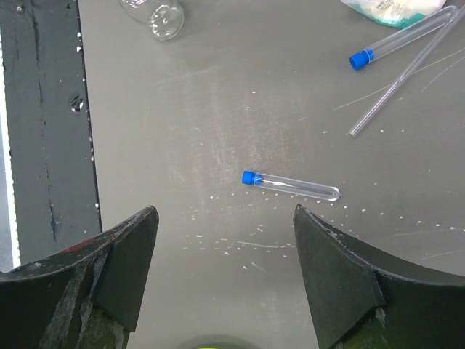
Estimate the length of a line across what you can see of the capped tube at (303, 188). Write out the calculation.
True span ≈ 9.1 cm
Edge pixels: (242, 177), (340, 195)
Apparent span = √((340 - 242)² + (195 - 177)²) = 100 px
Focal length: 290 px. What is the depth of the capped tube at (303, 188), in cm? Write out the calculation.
Depth = focal length × true span / apparent span = 290 × 9.1 / 100 = 26.4 cm
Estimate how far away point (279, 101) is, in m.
0.272
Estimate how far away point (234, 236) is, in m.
0.279
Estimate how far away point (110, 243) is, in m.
0.095
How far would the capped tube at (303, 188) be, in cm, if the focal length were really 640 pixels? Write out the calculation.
Depth = focal length × true span / apparent span = 640 × 9.1 / 100 = 58.2 cm
